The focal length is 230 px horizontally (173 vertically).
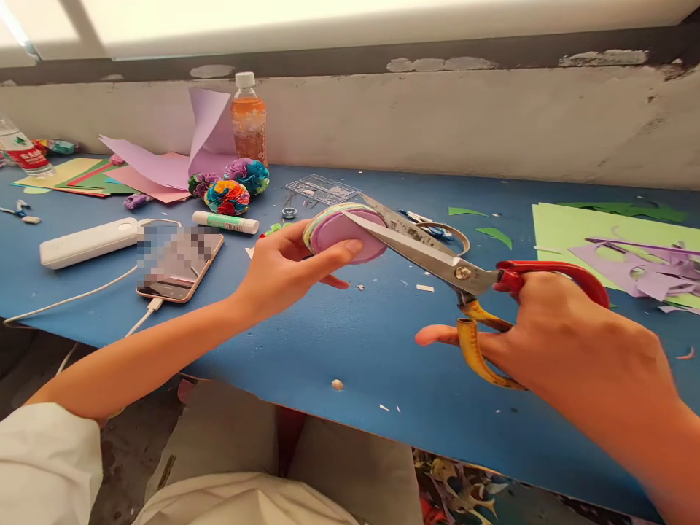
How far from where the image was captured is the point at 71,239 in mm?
224

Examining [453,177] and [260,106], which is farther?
[453,177]

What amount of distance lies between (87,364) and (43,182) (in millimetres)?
657

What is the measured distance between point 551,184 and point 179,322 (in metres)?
0.790

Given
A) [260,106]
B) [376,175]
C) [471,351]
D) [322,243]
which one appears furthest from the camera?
[376,175]

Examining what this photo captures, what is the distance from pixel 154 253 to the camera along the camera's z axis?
10.98 inches

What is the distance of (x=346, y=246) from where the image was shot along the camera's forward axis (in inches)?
6.28

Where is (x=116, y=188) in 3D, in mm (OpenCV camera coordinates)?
(-493, -221, 358)

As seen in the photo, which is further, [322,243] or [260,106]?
[260,106]

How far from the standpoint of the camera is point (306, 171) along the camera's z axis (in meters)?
0.539

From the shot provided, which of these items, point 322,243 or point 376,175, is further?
point 376,175

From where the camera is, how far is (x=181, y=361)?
0.541 ft

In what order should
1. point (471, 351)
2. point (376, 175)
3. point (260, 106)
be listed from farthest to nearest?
point (376, 175), point (260, 106), point (471, 351)

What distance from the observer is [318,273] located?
15.4cm

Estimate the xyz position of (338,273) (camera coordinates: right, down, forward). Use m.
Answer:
(-0.017, 0.021, 0.339)

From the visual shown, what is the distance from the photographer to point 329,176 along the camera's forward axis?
533 mm

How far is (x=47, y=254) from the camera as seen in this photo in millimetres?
199

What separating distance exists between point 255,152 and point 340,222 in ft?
1.348

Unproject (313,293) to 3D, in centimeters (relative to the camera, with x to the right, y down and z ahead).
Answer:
(-4.6, 5.4, 30.5)

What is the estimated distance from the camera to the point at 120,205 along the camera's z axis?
33.4 centimetres

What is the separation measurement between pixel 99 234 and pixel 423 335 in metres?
0.438

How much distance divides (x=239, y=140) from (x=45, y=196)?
469 mm

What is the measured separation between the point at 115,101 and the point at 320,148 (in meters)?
0.603
